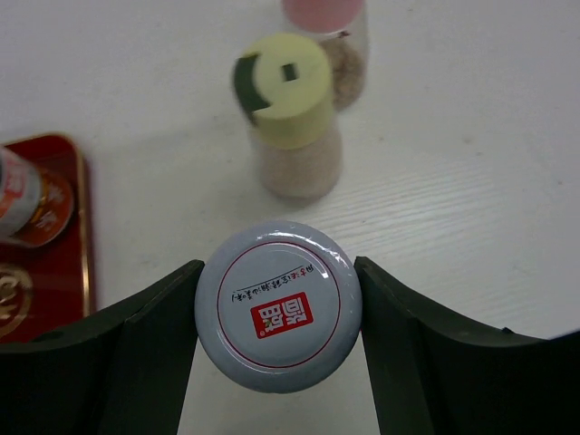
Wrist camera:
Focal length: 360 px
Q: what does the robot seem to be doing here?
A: picking up or placing a container
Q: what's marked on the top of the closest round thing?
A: a red logo with white characters
Q: Please identify which of the white-capped bottle located at [279, 312] and the pink-capped bottle located at [327, 22] is nearest the camera.
A: The white-capped bottle
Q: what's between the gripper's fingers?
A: a round, pale grey-topped container
